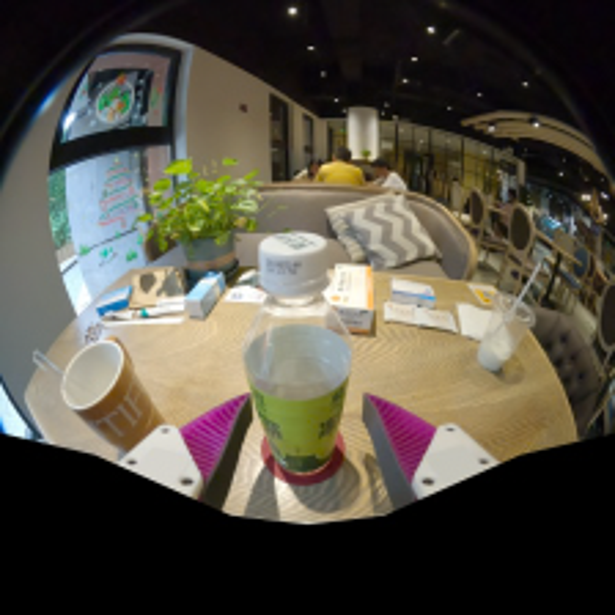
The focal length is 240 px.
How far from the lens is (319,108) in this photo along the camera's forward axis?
426.0 cm

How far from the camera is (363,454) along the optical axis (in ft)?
0.707

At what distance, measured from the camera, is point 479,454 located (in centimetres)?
6.3

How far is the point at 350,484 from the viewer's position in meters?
0.186

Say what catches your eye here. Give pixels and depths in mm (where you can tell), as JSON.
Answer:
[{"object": "clear plastic bottle", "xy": [297, 385]}, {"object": "white lidded container", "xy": [292, 267], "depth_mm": 93}, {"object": "glass", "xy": [503, 336]}, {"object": "small carton", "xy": [352, 297], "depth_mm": 381}, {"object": "round wooden table", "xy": [413, 372], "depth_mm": 313}, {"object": "striped cushion", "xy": [380, 229], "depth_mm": 1123}]

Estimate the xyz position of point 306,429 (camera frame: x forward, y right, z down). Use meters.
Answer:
(0.134, -0.002, 0.076)

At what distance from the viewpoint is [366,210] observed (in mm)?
1187

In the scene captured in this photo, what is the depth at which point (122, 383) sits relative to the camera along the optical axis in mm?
143

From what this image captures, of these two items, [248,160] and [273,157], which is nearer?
[248,160]

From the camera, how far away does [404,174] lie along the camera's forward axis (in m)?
4.987

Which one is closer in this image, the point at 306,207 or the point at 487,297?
the point at 487,297

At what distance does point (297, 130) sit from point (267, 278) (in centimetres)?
524.0

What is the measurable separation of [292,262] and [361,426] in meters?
0.228

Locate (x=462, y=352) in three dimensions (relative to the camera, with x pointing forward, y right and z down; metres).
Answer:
(0.337, 0.258, 0.078)

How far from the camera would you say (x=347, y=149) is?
1973 mm

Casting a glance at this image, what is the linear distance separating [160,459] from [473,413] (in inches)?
13.32

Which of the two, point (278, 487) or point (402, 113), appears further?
point (402, 113)

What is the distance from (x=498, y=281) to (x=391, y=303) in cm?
259.7
